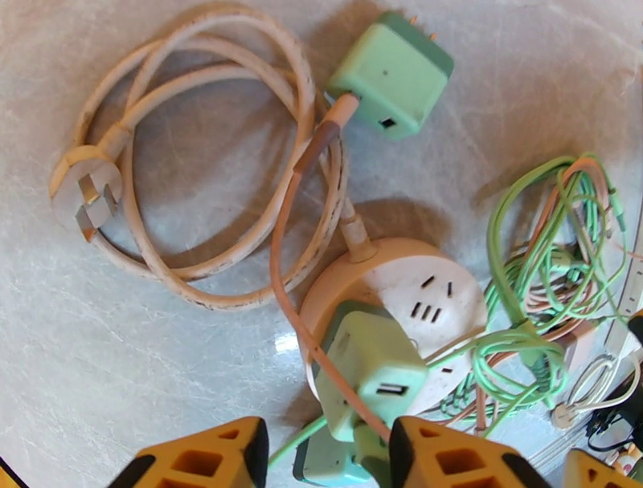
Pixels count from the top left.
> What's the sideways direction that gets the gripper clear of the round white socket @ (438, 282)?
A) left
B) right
A) left
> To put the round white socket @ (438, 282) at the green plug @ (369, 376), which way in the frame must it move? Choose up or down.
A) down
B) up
A) down
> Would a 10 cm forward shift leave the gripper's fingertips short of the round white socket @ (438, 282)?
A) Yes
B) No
B) No
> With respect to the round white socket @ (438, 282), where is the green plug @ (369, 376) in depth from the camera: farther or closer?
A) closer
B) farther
A) closer
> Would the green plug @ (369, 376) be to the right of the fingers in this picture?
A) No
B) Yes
B) Yes
